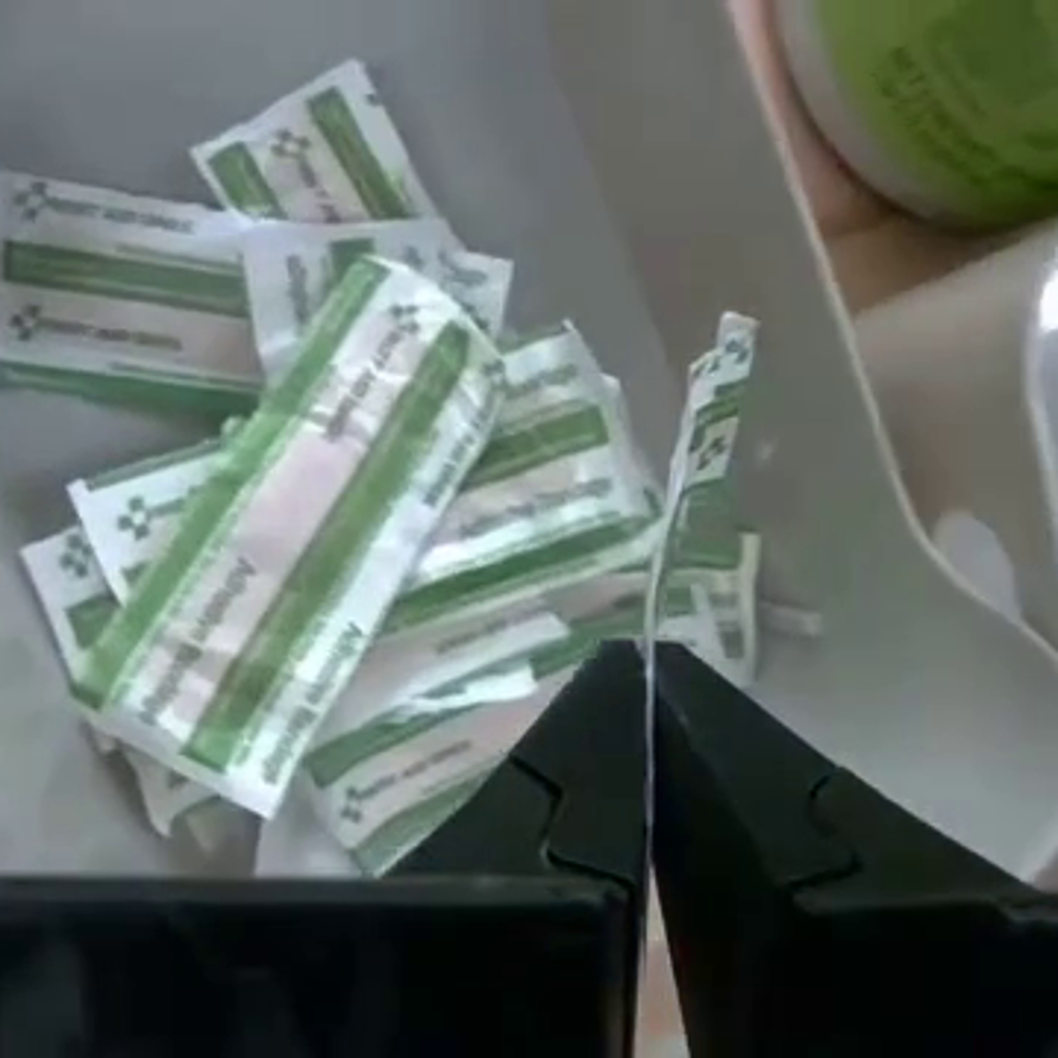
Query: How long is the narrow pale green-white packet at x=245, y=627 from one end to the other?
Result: 8.5 cm
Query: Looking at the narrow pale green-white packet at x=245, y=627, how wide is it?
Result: 3.3 cm
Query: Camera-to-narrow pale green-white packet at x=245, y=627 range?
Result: 14.7 cm
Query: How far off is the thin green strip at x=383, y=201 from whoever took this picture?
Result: 16.4 cm
